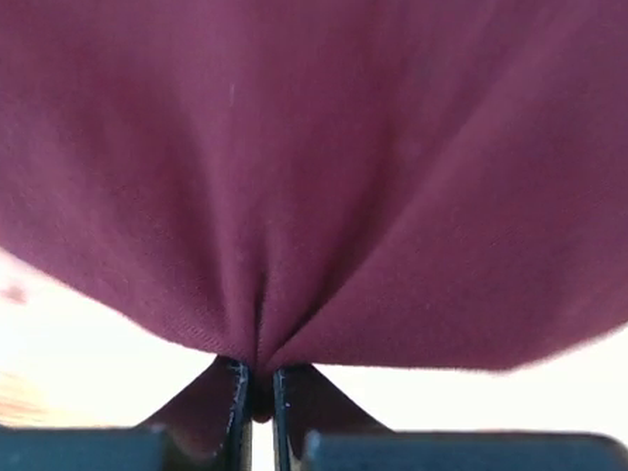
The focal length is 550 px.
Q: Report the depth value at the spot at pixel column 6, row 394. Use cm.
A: Somewhere near 38.1 cm.
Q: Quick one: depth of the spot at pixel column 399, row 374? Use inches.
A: 9.9 in or so.
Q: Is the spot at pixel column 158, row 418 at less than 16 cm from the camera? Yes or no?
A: yes
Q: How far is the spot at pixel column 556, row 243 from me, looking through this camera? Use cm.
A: About 16.8 cm from the camera.
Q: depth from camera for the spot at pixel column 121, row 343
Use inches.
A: The camera is 12.6 in from the spot at pixel column 121, row 343.
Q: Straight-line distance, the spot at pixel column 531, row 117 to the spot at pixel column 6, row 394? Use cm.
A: Around 39.2 cm, point to point.
